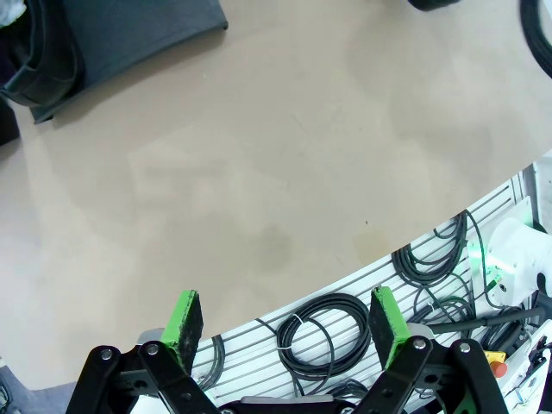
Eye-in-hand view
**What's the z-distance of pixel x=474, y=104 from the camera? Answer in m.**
About 0.363 meters.

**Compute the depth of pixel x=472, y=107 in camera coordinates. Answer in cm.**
About 36.2 centimeters.

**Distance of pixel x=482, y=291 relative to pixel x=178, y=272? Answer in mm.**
About 631 millimeters.

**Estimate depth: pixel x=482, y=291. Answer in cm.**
About 57.5 centimeters.

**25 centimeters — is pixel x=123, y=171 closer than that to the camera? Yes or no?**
No.

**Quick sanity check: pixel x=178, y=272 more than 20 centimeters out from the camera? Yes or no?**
Yes.

